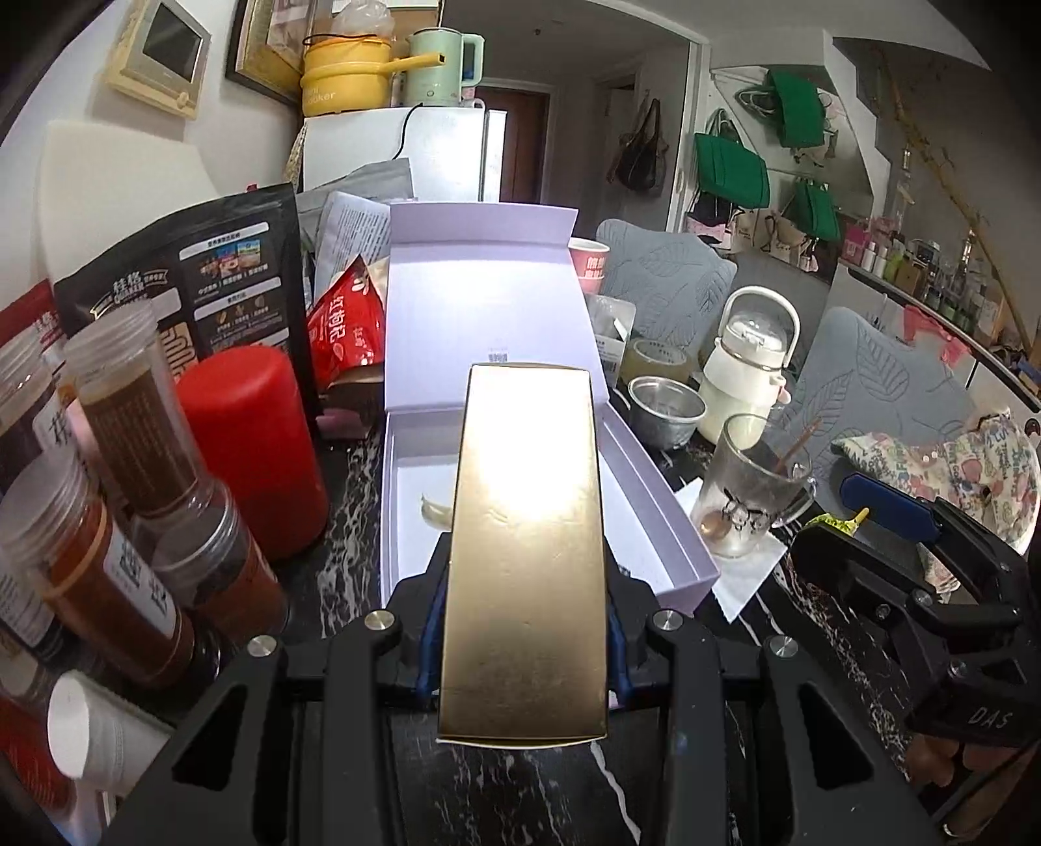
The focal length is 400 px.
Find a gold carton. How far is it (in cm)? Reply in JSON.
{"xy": [526, 618], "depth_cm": 7.9}
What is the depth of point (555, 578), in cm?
8.4
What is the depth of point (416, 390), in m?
0.362
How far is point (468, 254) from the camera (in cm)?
43.0
